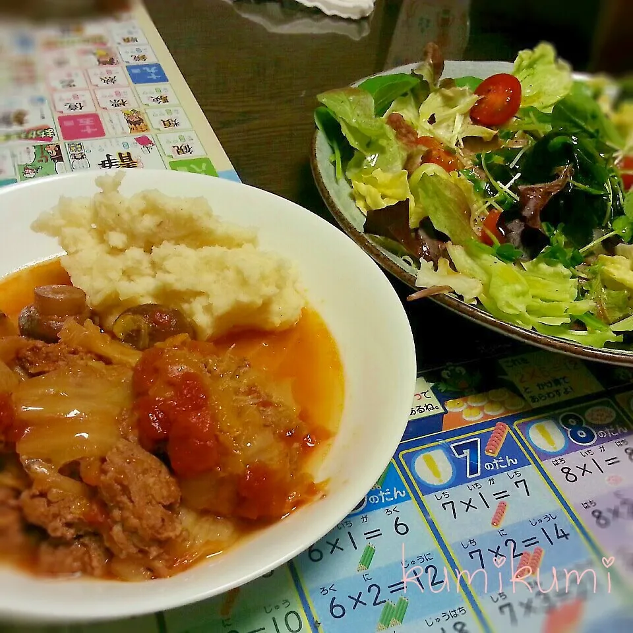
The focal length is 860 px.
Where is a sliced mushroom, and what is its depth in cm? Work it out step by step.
Position in the image: (150, 325)
Opposite edges: (112, 328), (190, 322)
Size in pixels = sqrt((190 - 112)**2 + (328 - 322)**2) = 78 px
True size ~ 3.0 cm
Depth = focal length * true size / size in pixels = 860 * 3.0 / 78 = 33.1 cm
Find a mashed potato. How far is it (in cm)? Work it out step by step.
Position in the image: (171, 260)
Opposite edges: (38, 219), (303, 304)
Size in pixels = sqrt((303 - 38)**2 + (304 - 219)**2) = 278 px
True size ~ 11.2 cm
Depth = focal length * true size / size in pixels = 860 * 11.2 / 278 = 34.6 cm
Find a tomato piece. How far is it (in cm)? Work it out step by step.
Position in the image: (193, 443)
Opposite edges: (190, 476), (196, 411)
Size in pixels = sqrt((196 - 190)**2 + (476 - 411)**2) = 65 px
True size ~ 2.1 cm
Depth = focal length * true size / size in pixels = 860 * 2.1 / 65 = 27.8 cm
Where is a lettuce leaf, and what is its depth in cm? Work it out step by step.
Position in the image: (513, 288)
Opposite edges: (421, 268), (606, 328)
Size in pixels = sqrt((606 - 421)**2 + (328 - 268)**2) = 194 px
True size ~ 9.0 cm
Depth = focal length * true size / size in pixels = 860 * 9.0 / 194 = 39.9 cm
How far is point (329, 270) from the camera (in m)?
0.372
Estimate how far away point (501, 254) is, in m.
0.420
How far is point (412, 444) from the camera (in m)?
0.349
